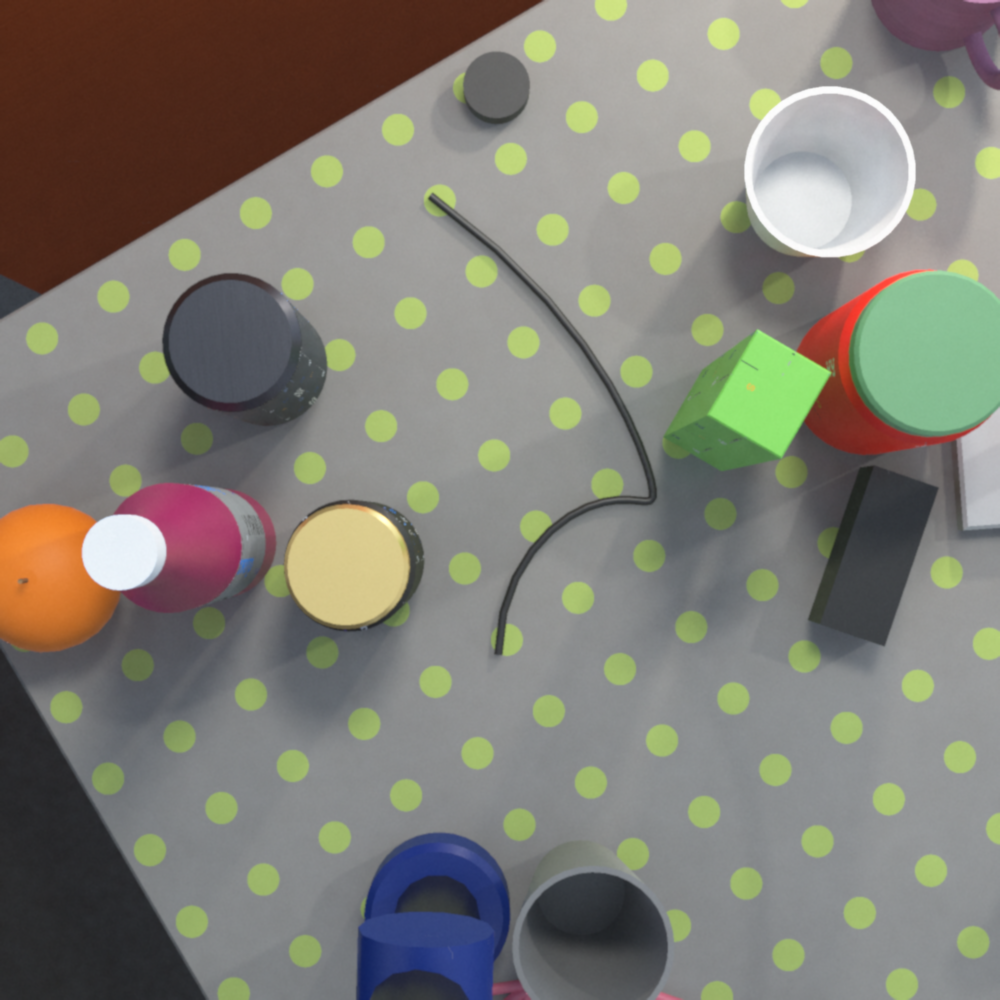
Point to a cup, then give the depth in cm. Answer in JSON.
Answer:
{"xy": [591, 930], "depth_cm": 85.1}

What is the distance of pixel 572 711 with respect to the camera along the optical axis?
85.7 centimetres

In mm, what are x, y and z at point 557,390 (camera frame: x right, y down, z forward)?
(32, -60, 859)

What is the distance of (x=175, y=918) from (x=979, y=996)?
1.450 feet

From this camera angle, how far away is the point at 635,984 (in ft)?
2.506

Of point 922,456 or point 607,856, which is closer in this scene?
point 607,856

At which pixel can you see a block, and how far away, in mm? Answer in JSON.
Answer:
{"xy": [873, 554], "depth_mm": 824}

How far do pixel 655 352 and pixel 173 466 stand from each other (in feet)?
0.892

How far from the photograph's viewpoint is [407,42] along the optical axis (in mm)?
1462

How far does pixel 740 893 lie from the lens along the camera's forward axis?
856 mm

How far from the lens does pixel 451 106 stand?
86.0 centimetres

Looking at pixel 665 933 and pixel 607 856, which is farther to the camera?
pixel 607 856

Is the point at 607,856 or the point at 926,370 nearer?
the point at 926,370

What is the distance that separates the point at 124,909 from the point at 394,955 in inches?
25.65

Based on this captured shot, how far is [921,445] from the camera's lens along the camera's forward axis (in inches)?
29.25

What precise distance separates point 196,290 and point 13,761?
588mm

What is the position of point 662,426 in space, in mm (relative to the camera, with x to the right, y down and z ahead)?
(89, -40, 859)

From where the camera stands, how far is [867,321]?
714 mm

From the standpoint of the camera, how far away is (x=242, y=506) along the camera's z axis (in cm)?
78.8
